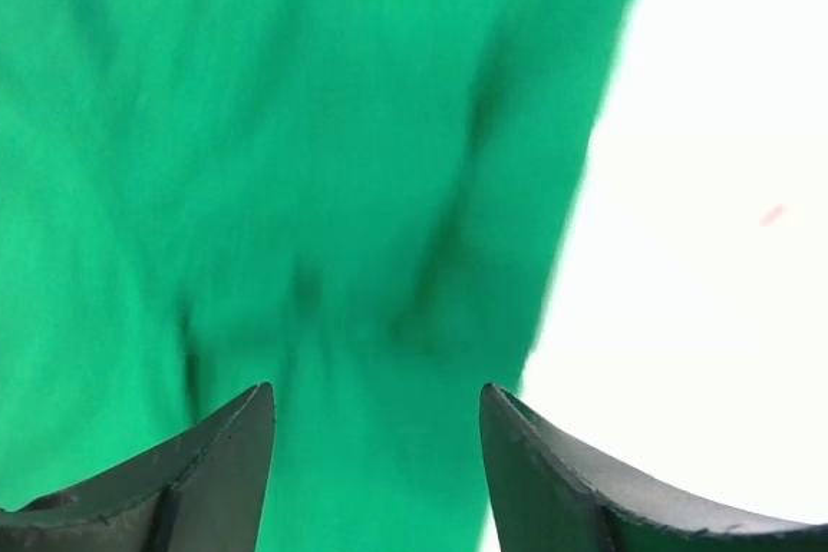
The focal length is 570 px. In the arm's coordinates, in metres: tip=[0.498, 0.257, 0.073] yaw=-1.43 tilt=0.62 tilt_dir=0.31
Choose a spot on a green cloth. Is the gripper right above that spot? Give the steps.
Green cloth: at (198, 188)
Where the gripper would land: (393, 343)
Gap right in the image ≈ -0.064 m
Gap up in the image ≈ 0.053 m
Image right, in the arm's axes = (cos(yaw), sin(yaw)) = (cos(-1.43), sin(-1.43)) = (0.140, -0.990)
Image up, in the arm's axes = (-sin(yaw), cos(yaw)) = (0.990, 0.140)
Move = gap right × image right + gap up × image up = -0.064 × (0.140, -0.990) + 0.053 × (0.990, 0.140) = (0.044, 0.071) m
Target = tip + move = (0.498, 0.257) + (0.044, 0.071) = (0.542, 0.328) m
Distance to move = √(0.044² + 0.071²) = 0.084 m
Lined up (within 0.02 m)? 0.084 ≥ 0.02, so no
